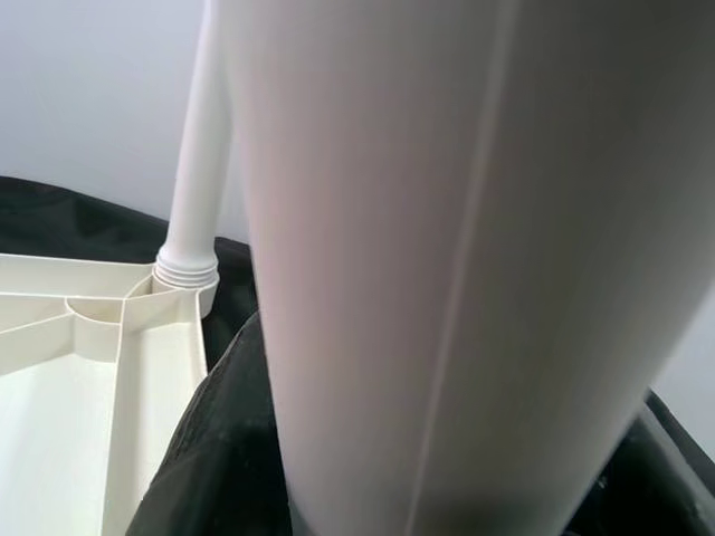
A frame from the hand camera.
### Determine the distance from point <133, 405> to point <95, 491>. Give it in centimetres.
roughly 6.6 centimetres

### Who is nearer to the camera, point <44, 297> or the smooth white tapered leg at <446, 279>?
the smooth white tapered leg at <446, 279>

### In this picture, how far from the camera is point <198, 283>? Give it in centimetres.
roughly 44.9 centimetres

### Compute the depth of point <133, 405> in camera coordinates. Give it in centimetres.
roughly 31.7 centimetres

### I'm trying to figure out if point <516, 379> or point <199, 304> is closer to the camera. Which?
point <516, 379>

